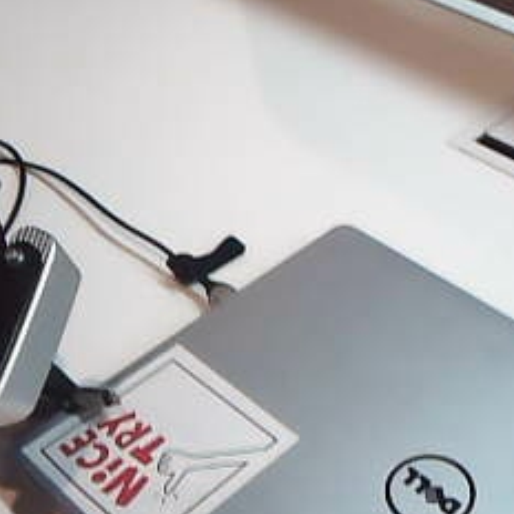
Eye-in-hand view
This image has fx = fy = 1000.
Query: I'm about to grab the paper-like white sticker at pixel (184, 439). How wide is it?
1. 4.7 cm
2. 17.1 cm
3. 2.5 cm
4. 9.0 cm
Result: 4
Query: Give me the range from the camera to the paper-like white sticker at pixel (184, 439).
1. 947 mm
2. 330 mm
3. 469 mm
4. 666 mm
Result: 3
